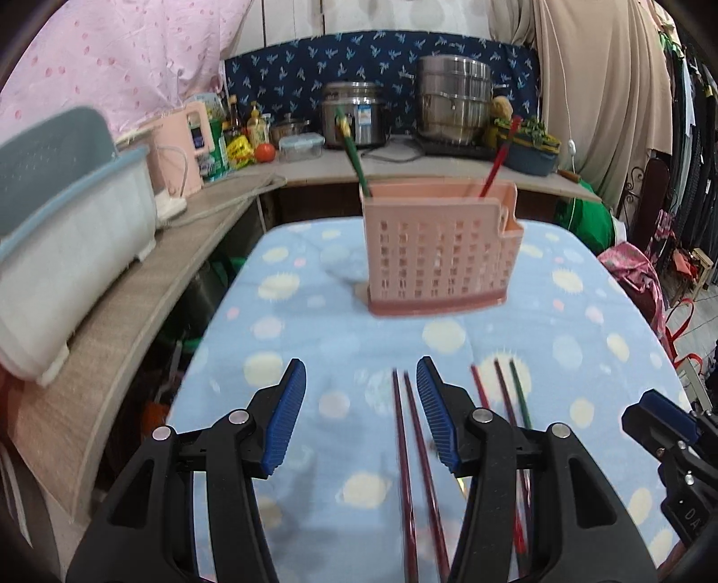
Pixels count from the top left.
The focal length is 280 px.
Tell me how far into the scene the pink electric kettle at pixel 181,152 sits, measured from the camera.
Approximately 0.521 m.
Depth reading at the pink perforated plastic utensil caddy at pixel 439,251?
Roughly 0.278 m from the viewpoint.
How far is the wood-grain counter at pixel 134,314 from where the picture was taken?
Approximately 0.259 m.
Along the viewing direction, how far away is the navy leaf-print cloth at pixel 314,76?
Looks like 0.926 m.
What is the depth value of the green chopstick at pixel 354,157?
Depth: 0.263 m.
